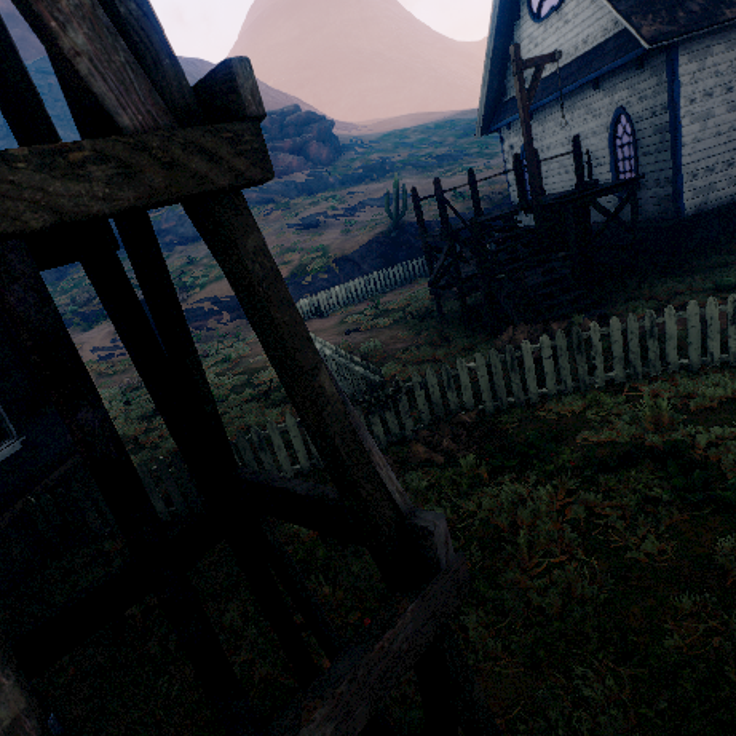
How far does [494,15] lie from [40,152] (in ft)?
71.5

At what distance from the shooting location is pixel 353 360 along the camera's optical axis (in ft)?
31.8

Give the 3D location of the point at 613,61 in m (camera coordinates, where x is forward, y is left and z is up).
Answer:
(14.39, -6.24, 7.74)

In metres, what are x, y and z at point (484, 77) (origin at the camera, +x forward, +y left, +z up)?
(20.77, -4.30, 10.76)

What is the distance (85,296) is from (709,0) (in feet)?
104

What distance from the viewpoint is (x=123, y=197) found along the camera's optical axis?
1.08 metres

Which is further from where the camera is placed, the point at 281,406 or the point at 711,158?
the point at 711,158

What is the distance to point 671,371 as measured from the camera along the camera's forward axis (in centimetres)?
783

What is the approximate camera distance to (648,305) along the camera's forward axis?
10774 mm

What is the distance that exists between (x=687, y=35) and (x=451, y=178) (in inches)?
1099

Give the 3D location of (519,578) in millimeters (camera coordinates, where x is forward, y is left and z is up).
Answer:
(4530, -1368, -1926)

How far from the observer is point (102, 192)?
1049 millimetres

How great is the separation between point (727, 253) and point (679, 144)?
2.91m

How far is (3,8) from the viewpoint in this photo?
69621mm

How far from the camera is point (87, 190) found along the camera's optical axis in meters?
1.03

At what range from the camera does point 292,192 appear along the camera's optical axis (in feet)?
146

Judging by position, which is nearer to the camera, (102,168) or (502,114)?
(102,168)

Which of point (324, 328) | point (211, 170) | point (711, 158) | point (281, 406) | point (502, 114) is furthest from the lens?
point (502, 114)

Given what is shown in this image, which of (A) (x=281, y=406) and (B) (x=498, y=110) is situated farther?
(B) (x=498, y=110)

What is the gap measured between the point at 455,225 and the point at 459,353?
151 inches

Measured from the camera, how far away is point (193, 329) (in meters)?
25.3

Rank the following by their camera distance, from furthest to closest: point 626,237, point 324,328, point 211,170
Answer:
point 324,328, point 626,237, point 211,170

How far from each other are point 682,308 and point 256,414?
8798mm
